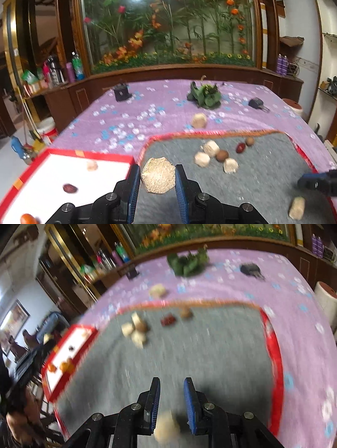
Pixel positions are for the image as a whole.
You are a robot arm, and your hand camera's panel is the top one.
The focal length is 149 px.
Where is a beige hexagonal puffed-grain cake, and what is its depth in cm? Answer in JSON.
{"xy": [157, 175], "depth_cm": 10.4}
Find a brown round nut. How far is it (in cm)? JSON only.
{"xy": [221, 156], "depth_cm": 25.7}
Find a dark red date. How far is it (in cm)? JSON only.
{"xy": [70, 188], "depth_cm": 22.3}
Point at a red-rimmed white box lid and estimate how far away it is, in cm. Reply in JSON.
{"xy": [66, 156], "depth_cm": 31.7}
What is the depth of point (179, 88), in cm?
64.7
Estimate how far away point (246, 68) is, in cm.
116.3
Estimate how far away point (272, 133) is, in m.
0.299
